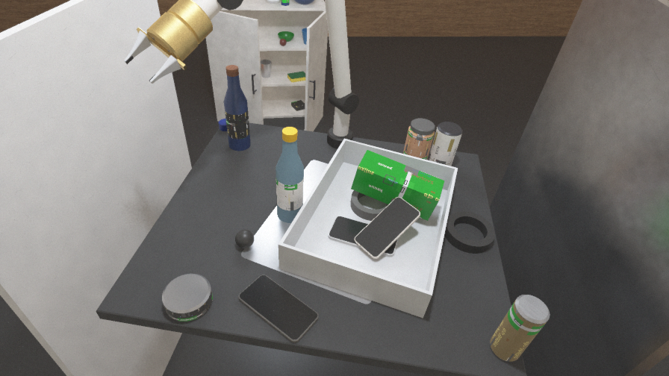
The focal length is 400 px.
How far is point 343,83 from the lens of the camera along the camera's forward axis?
102.8 cm

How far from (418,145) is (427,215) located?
235mm

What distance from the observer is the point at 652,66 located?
642mm

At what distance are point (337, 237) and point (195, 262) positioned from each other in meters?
0.299

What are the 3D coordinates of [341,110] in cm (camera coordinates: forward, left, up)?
(107.3, -1.9, 20.8)

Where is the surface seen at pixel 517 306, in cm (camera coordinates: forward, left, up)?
(64.1, -29.2, -19.0)

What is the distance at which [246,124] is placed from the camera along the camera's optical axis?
108.0 cm

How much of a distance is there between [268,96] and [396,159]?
1968mm

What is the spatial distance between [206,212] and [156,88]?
41.3 centimetres

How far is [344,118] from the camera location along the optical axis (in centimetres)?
110.7

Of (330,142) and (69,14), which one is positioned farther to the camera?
(330,142)

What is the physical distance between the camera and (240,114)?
3.433 feet

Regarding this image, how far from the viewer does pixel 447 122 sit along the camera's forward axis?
3.527ft

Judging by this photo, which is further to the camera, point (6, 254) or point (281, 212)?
point (281, 212)

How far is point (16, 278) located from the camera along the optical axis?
0.725m

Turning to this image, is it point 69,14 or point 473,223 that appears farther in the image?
point 473,223

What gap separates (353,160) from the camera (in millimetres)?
1091

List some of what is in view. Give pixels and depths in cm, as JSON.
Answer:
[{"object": "can", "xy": [519, 327], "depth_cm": 64.5}, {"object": "jar", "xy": [419, 138], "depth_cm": 105.9}]
